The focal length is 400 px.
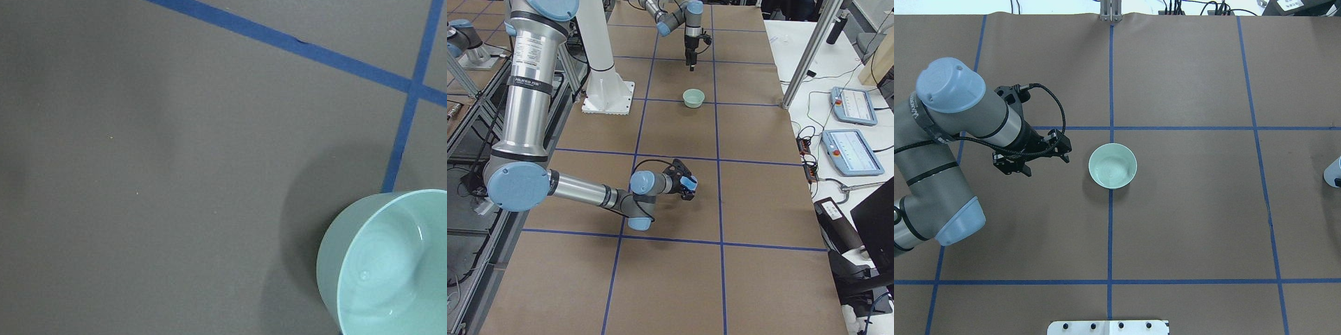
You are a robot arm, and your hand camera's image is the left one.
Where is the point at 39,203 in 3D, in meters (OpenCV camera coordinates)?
(-0.108, 0.021, 0.232)

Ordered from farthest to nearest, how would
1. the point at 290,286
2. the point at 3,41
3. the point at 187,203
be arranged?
the point at 290,286, the point at 187,203, the point at 3,41

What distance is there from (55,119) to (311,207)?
0.17 meters

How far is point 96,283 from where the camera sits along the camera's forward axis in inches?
9.71

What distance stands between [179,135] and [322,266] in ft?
0.42

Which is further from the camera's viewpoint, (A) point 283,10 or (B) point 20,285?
(A) point 283,10

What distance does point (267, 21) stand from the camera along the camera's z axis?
10.05 inches

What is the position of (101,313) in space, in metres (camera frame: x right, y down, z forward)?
(-0.076, 0.091, 0.250)

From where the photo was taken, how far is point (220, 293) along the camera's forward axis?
0.27 m

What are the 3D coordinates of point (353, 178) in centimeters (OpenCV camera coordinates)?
(9.2, 0.8, 28.7)

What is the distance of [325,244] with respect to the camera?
0.27m

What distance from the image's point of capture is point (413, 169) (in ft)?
0.98

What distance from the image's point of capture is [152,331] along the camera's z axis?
0.26 metres

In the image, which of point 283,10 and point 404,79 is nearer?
point 283,10

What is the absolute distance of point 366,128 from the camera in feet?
0.93

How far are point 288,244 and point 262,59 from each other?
0.413 feet

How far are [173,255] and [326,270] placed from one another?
99 mm

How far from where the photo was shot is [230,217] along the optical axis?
265 millimetres

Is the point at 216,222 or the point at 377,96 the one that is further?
the point at 377,96

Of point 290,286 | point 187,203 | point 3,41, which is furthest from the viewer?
point 290,286

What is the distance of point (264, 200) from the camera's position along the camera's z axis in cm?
27.0

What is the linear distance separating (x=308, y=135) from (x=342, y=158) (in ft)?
0.10

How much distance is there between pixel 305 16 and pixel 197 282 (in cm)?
18.8
